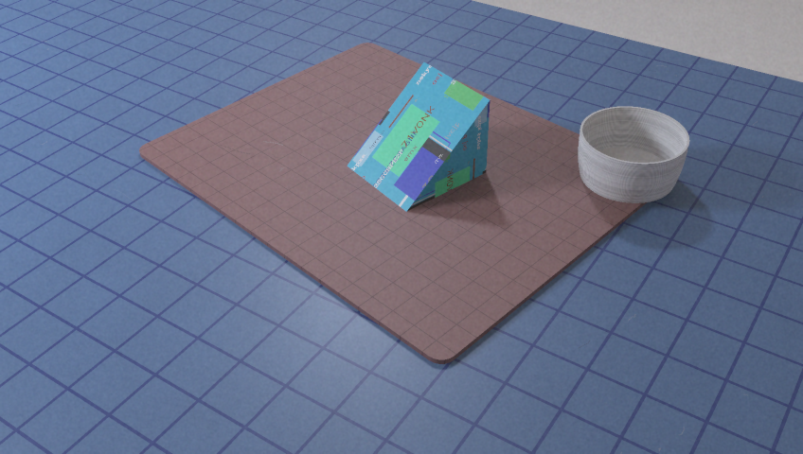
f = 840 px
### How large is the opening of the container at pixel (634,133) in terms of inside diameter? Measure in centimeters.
5.8 centimeters

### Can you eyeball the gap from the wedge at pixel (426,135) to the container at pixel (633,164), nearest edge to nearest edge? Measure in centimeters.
5.2 centimeters

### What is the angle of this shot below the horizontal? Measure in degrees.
39 degrees

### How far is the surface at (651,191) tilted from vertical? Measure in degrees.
9 degrees

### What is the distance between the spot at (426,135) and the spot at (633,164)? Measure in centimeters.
11.6 centimeters

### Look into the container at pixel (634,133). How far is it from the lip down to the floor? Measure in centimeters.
2.7 centimeters

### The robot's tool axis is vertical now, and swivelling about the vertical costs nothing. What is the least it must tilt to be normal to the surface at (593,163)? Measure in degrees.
88 degrees

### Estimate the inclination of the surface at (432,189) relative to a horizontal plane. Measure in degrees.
90 degrees

